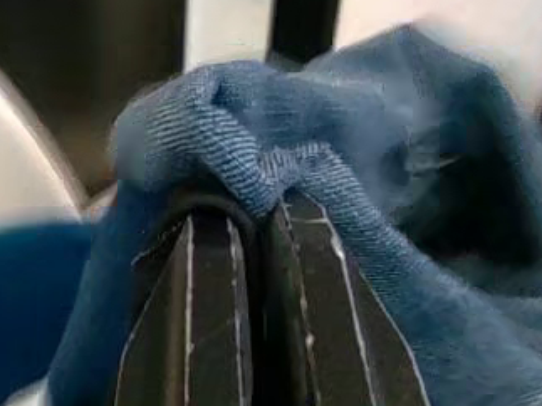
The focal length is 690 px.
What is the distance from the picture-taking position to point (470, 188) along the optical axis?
0.159m

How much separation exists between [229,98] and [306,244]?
0.029 metres

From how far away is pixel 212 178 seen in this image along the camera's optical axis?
0.094 m

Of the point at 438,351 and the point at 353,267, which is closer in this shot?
the point at 353,267

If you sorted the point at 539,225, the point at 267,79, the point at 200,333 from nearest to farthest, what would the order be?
1. the point at 200,333
2. the point at 267,79
3. the point at 539,225

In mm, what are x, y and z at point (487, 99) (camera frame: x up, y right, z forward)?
(23, 47, 154)

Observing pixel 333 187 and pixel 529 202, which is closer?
pixel 333 187

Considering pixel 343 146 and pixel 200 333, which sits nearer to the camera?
pixel 200 333

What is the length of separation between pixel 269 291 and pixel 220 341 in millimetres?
15

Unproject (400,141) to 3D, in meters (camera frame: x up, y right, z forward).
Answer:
(0.013, 0.026, 0.142)

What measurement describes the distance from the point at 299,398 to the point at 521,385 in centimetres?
6.8

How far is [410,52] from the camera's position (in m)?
0.159

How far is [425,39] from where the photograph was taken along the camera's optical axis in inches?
6.24

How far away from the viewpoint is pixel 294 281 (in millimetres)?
81

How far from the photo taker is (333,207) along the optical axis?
0.362 feet

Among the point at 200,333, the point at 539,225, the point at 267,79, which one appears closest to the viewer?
the point at 200,333

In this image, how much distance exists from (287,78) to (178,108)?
0.025 metres

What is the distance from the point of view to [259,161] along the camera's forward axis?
99 millimetres

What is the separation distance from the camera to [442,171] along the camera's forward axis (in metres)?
0.157

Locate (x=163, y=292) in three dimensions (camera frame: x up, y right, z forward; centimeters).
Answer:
(-1.0, -1.2, 7.8)

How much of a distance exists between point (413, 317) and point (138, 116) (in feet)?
0.183

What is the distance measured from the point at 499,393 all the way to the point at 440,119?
6.0 cm

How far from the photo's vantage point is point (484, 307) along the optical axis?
12.7cm
